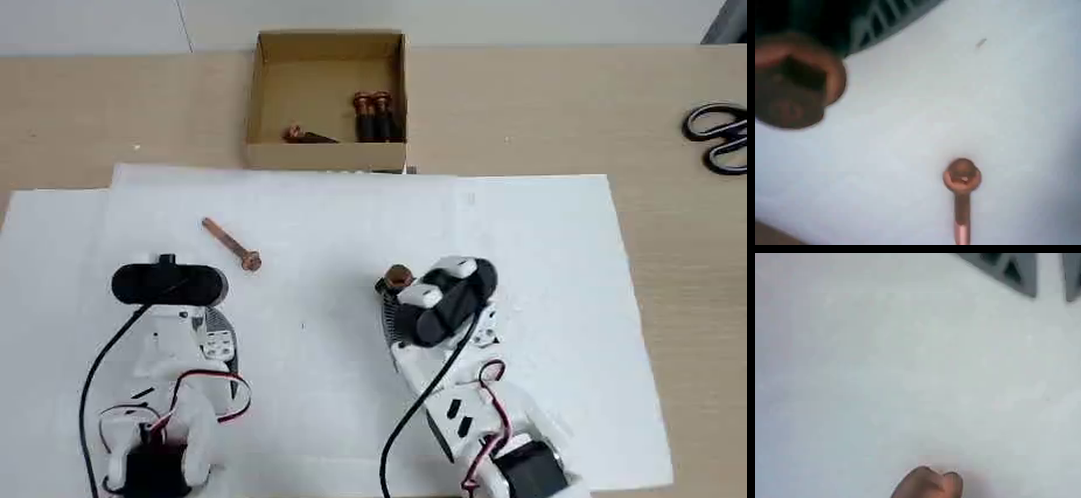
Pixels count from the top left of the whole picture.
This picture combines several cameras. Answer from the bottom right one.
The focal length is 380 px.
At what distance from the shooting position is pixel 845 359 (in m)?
0.19

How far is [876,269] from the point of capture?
0.667 feet

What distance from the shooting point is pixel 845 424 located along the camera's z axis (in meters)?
0.18

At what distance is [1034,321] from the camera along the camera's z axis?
197 mm

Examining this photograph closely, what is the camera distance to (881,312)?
0.645ft

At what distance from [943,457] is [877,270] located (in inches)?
4.03

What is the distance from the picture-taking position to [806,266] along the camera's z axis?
0.666ft

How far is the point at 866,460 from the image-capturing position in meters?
0.17

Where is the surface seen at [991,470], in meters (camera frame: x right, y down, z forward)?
(0.034, 0.043, 0.175)

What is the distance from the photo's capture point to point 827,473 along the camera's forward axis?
0.565 ft

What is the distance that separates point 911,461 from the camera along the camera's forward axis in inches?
6.86

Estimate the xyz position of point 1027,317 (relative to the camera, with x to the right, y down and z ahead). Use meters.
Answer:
(0.057, -0.030, 0.198)

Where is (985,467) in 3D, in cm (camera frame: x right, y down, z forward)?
(3.1, 4.2, 17.6)
